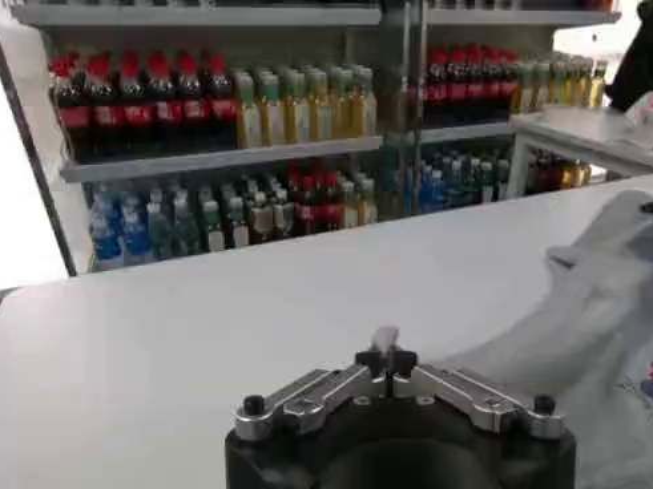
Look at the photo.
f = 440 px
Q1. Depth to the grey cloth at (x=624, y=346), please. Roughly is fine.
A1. ~15 inches.

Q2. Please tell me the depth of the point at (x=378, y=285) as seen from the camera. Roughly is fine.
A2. ~19 inches.

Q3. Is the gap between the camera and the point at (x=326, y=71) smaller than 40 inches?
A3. No.

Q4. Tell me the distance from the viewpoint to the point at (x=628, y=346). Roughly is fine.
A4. ~15 inches.

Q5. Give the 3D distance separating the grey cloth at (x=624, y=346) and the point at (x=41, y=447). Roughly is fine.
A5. ~19 inches.

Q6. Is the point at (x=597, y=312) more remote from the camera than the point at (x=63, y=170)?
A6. No.

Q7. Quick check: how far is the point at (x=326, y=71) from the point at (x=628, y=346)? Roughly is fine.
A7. ~47 inches.

